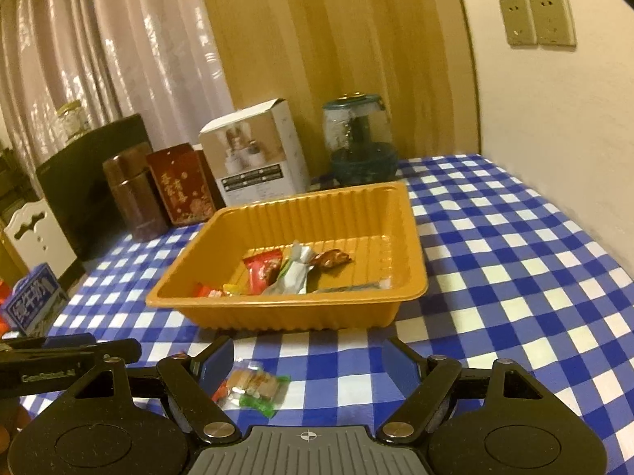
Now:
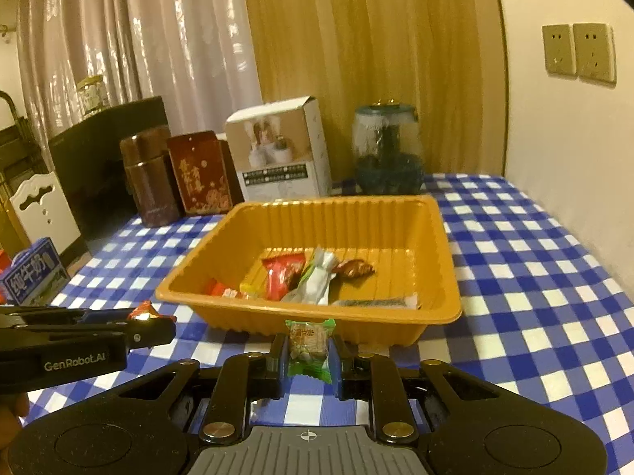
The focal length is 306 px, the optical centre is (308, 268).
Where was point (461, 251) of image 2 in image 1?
[437, 231]
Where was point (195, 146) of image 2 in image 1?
[174, 159]
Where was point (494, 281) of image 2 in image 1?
[471, 256]
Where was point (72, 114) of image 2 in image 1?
[56, 140]
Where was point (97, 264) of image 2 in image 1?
[93, 282]
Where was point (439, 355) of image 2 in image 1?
[416, 333]
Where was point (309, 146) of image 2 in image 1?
[280, 147]
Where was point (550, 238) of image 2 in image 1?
[529, 208]
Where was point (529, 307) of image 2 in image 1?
[508, 278]
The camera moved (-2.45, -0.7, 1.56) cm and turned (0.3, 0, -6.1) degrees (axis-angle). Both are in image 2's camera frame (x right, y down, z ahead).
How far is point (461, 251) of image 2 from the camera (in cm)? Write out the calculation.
Match in image 1: (437, 231)
Lens distortion: too large to triangulate
Depth: about 36.6 cm
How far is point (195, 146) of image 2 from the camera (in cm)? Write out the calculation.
Match in image 1: (174, 159)
Lens distortion: too large to triangulate
Depth: about 49.4 cm
